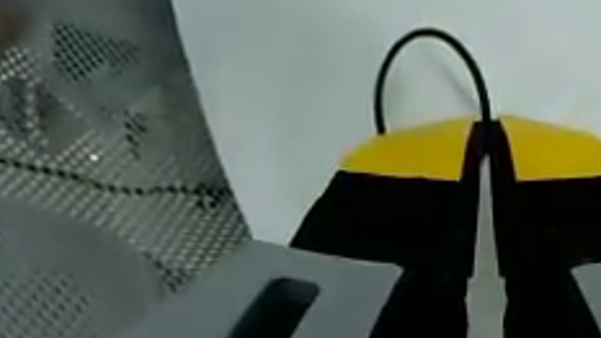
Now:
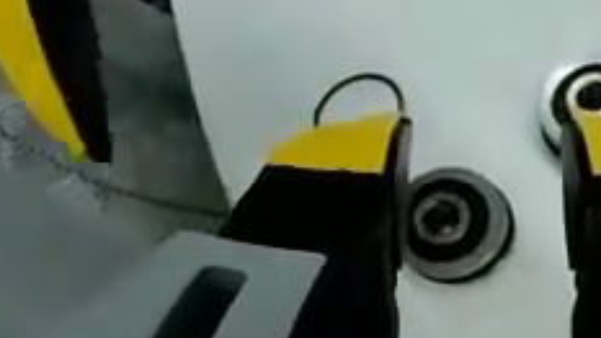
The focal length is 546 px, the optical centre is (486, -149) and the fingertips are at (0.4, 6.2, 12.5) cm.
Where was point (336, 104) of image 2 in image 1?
[397, 87]
